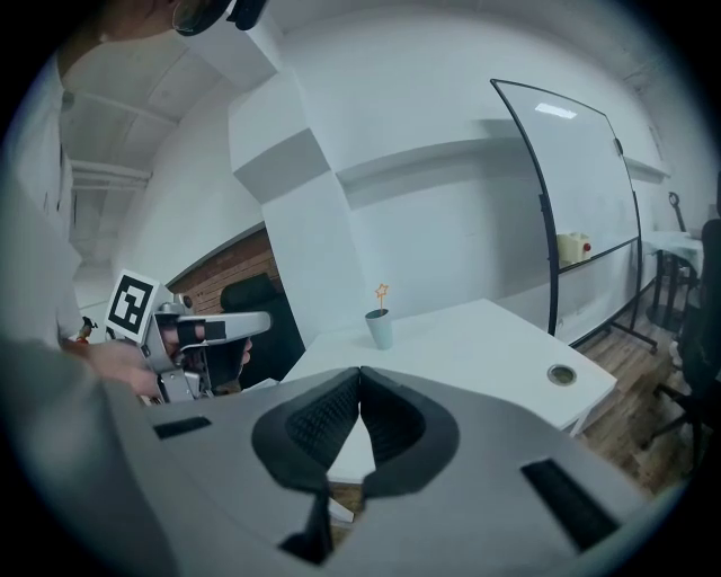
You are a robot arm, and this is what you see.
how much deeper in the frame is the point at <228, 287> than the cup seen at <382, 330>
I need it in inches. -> 13.7
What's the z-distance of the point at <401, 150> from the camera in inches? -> 24.2
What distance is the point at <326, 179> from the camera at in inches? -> 26.3
